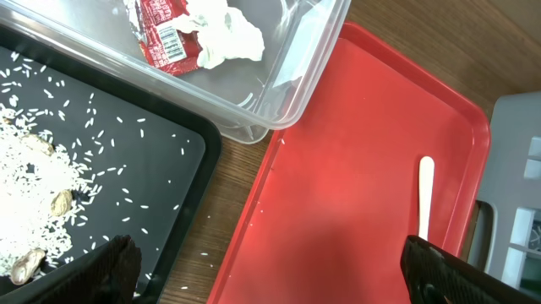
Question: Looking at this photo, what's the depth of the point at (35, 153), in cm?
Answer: 22.0 cm, roughly.

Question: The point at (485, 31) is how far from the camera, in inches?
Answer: Estimated at 15.9 in.

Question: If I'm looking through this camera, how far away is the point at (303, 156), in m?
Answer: Depth: 0.302 m.

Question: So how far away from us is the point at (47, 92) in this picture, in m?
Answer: About 0.224 m from the camera.

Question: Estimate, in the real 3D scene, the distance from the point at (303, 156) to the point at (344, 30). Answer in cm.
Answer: My estimate is 15.1 cm.

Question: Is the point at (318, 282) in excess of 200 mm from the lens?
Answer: Yes.

